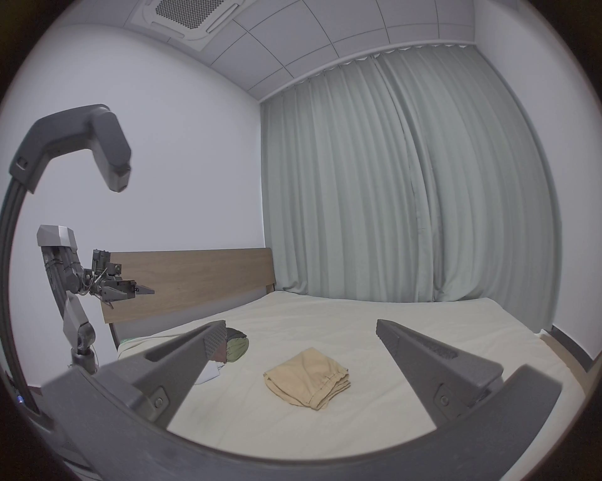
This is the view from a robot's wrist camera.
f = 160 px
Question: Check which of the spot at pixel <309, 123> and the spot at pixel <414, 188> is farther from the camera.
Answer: the spot at pixel <309, 123>

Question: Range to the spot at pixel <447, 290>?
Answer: 0.92 m

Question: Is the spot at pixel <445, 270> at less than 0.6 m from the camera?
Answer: no

